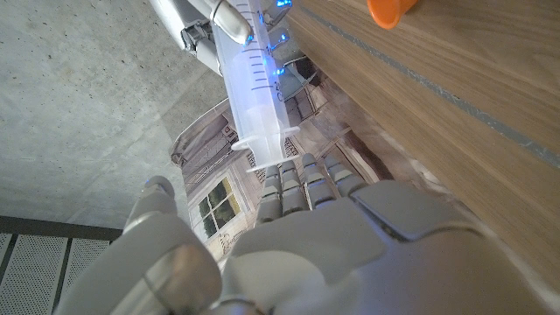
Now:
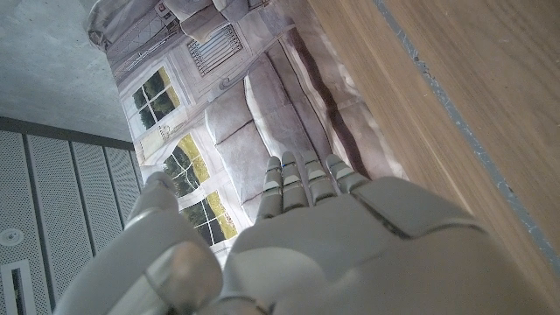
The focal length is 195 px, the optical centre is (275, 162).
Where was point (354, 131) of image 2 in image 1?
hidden
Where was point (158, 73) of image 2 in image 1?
[222, 183]
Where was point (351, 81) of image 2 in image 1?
[432, 177]
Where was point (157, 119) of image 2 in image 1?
[219, 227]
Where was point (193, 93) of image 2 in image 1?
[253, 199]
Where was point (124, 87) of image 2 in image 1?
[192, 197]
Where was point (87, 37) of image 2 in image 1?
[169, 158]
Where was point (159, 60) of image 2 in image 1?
[223, 172]
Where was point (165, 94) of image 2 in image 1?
[227, 201]
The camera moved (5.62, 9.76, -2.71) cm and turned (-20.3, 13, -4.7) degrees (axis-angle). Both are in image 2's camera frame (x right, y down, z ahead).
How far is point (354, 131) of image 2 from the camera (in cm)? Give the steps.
Same point in image 1: hidden, so can't triangulate
Depth ≈ 56.3 cm
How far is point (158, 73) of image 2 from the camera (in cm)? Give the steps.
Same point in image 1: (222, 183)
Lens distortion: small, but non-square pixels can throw off triangulation
Depth ≈ 80.1 cm
